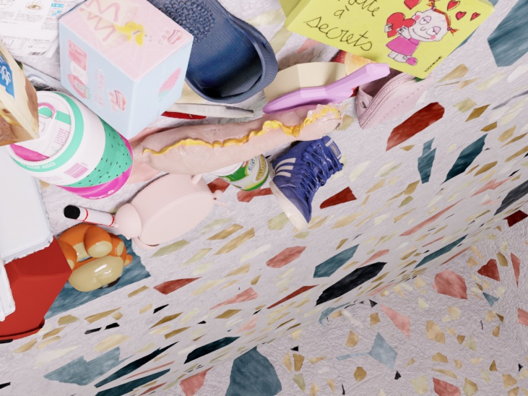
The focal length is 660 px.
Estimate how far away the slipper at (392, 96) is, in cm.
103.2
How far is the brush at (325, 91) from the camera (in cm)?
81.4
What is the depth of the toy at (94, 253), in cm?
102.3
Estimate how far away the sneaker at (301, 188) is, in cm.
104.6
